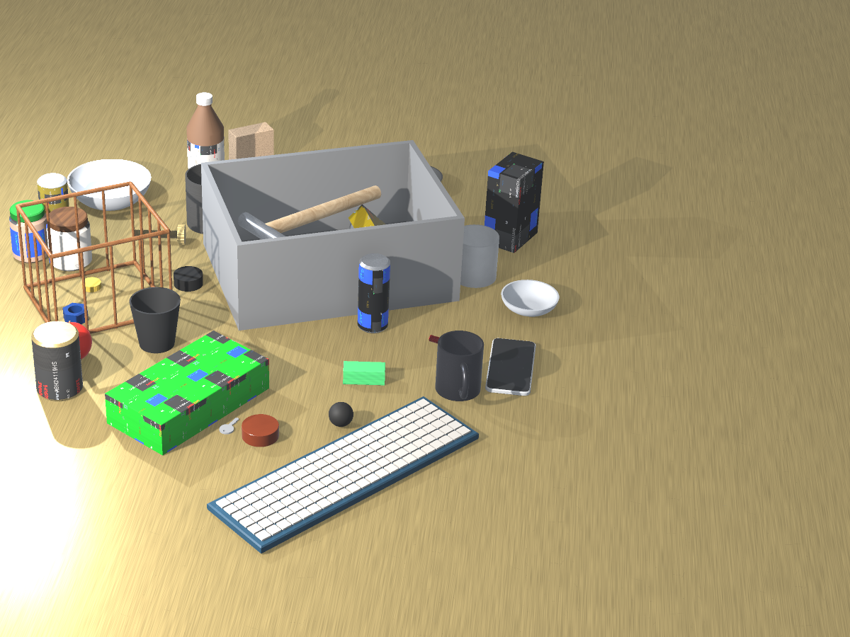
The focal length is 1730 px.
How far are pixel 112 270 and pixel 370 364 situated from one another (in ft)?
1.514

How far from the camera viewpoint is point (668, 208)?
340.0 cm

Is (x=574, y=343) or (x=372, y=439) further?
(x=574, y=343)

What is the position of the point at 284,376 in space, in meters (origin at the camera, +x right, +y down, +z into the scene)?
(-0.232, 0.097, 2.862)

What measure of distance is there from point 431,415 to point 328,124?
3.486ft

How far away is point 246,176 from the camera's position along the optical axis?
10.329ft

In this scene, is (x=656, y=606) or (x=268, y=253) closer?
(x=656, y=606)

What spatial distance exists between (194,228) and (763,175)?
116.6 centimetres

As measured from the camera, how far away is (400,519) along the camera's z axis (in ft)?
8.427

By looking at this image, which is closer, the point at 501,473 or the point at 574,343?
the point at 501,473

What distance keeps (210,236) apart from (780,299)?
1037 mm

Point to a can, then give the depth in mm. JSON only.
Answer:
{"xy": [57, 360], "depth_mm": 2732}

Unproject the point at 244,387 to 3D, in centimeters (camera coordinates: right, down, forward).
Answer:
(-28.9, 11.1, 277.6)

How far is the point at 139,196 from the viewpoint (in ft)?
9.856

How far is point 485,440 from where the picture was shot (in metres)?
2.740

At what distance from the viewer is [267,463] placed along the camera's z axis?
2.667m

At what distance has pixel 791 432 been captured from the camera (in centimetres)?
279.5

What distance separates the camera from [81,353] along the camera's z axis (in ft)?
9.340
